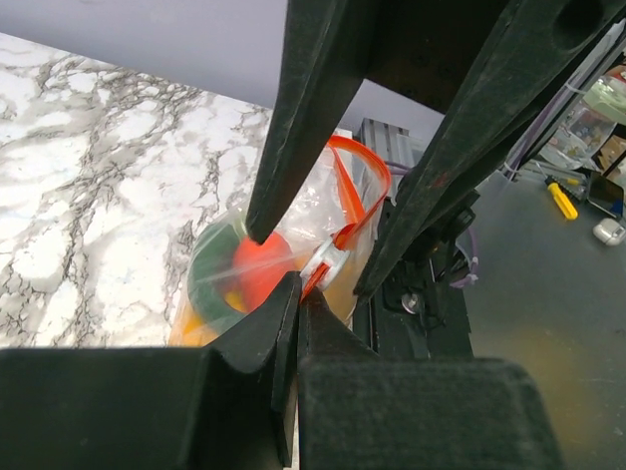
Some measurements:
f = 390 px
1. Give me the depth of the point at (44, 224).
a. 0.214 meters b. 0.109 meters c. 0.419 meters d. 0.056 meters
c
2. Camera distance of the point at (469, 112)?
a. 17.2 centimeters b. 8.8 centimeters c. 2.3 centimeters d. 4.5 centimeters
b
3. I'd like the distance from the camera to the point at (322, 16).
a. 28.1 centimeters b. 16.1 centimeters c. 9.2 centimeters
c
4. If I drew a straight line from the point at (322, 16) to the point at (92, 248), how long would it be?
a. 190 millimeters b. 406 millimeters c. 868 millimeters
b
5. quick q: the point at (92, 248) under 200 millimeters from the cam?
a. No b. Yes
a
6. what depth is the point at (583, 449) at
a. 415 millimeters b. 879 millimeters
a
